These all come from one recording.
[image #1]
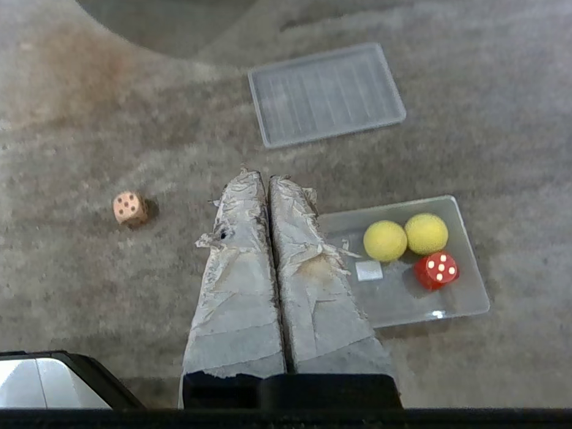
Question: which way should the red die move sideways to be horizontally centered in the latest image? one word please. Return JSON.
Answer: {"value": "left"}

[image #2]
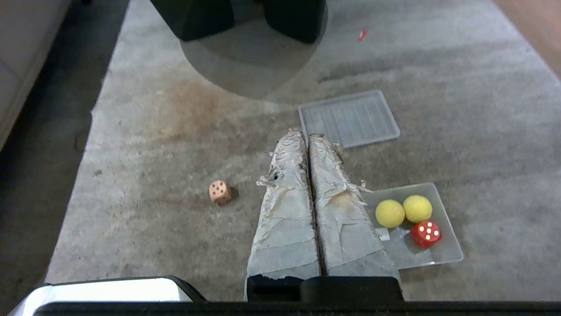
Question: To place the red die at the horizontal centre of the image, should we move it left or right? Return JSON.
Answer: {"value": "left"}

